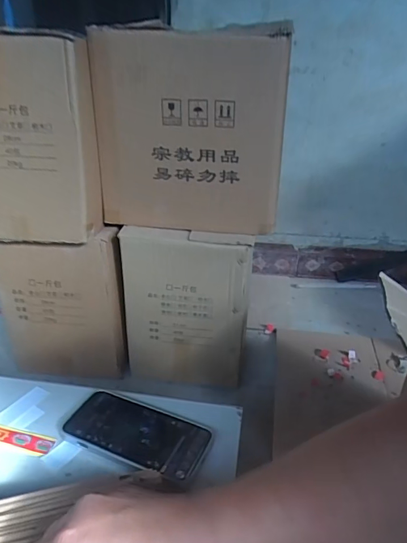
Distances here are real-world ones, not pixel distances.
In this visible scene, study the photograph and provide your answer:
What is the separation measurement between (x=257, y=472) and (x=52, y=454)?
0.807 feet

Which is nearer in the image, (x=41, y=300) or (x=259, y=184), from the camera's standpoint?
(x=259, y=184)

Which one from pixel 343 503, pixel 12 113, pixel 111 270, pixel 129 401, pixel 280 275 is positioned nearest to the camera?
pixel 343 503

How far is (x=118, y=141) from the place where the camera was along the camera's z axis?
94.6cm

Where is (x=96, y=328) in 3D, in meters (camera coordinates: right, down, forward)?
(-0.282, 0.149, 1.117)

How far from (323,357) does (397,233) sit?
0.638m

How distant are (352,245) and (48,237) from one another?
1115mm

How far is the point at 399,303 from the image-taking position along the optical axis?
687 millimetres

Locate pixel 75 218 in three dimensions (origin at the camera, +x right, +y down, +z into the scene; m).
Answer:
(-0.293, -0.121, 0.972)

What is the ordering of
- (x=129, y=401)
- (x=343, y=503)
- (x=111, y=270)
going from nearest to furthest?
(x=343, y=503)
(x=129, y=401)
(x=111, y=270)

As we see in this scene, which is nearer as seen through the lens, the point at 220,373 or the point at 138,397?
the point at 138,397

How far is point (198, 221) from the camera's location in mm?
1016

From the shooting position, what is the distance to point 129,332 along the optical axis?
1.115 meters

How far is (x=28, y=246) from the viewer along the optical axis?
3.324 feet

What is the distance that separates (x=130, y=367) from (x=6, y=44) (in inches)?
31.58

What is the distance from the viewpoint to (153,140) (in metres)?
0.943

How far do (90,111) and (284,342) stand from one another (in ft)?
2.806

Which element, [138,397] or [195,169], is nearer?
[138,397]

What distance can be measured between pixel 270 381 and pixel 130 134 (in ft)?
2.395

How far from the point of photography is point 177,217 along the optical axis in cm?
102.0

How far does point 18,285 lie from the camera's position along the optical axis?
3.569 feet

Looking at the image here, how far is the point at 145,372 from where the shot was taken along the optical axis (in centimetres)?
115.2

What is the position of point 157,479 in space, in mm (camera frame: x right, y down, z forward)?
(-43, 192, 393)
